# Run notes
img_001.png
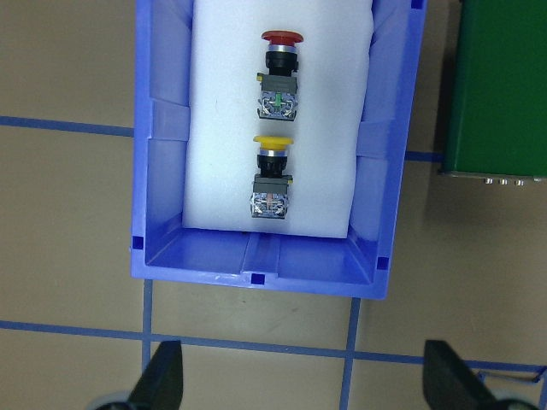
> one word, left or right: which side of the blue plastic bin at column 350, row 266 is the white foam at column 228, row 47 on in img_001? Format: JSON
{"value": "left"}
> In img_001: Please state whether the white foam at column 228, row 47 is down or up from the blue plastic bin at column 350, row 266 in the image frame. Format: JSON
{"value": "up"}
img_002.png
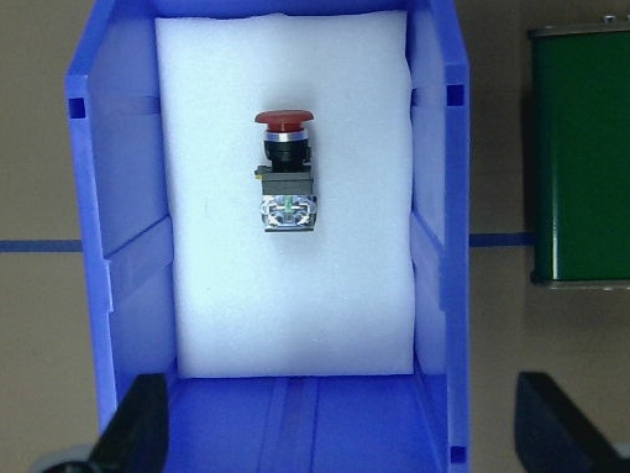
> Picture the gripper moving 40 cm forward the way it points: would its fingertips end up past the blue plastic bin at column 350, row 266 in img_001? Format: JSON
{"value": true}
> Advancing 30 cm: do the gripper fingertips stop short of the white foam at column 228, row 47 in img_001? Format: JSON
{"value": false}
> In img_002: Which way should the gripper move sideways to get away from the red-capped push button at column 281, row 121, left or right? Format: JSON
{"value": "right"}
